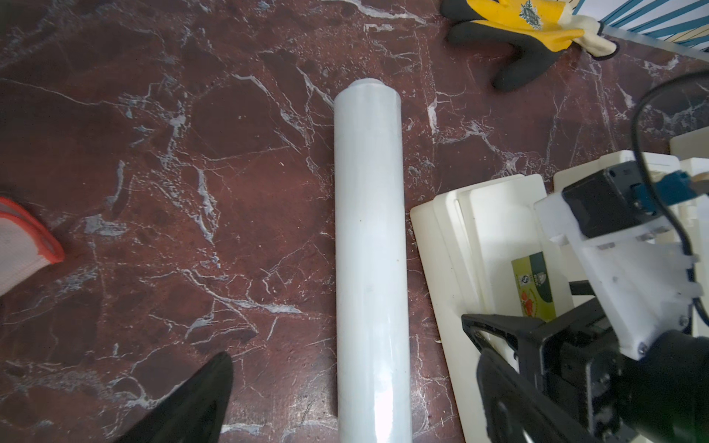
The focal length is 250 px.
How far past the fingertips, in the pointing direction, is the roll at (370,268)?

approximately 106 mm

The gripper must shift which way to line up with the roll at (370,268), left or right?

right

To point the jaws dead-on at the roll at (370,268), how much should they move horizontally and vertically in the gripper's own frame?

right: 14 mm, down: 39 mm

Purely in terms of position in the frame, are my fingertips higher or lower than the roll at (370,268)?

lower

